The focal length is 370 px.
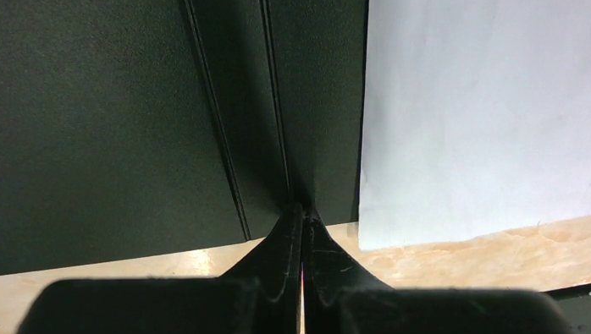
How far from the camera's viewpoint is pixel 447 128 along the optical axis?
13.1 centimetres

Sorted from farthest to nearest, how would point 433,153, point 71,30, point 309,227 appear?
point 433,153
point 309,227
point 71,30

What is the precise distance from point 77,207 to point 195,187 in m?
0.045

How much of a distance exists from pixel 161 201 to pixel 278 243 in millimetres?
59

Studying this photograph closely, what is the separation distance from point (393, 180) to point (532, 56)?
0.205 ft

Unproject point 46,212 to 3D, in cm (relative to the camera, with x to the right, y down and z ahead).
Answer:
(-9.2, 1.7, 13.6)

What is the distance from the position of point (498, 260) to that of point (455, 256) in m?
0.028

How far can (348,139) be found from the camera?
0.421ft

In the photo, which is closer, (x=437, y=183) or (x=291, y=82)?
(x=291, y=82)

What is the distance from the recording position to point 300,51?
4.16 inches

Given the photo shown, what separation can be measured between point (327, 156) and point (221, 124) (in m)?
0.039

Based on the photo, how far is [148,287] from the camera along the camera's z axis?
0.033m

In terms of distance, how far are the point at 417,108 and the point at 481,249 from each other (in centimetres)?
10.3

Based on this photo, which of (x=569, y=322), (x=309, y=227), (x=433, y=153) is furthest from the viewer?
(x=569, y=322)

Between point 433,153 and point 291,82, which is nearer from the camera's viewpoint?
point 291,82

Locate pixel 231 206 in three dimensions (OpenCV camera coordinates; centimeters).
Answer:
(-2.5, 1.6, 14.4)

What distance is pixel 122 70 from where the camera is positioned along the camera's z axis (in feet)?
0.339

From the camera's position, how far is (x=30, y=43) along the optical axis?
0.096m

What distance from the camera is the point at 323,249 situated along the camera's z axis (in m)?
0.096

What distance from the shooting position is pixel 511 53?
114 mm

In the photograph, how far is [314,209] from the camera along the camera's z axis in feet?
0.462

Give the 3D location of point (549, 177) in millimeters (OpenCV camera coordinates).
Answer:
(109, 4, 154)
